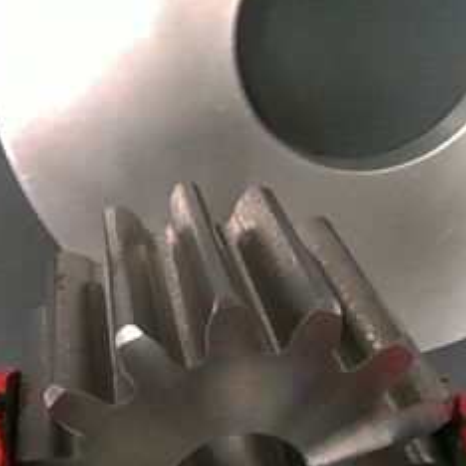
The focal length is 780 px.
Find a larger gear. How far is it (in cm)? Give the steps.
Location: (233, 371)
Edges: (26, 396), (439, 427)
Apparent size = sqrt((439 - 26)^2 + (427 - 396)^2) = 414 px
True size ≈ 4.4 cm
Depth = focal length * true size / apparent size = 780 * 4.4 / 414 = 8.3 cm
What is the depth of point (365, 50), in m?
0.142
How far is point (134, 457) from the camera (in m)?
0.079
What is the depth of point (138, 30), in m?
0.133
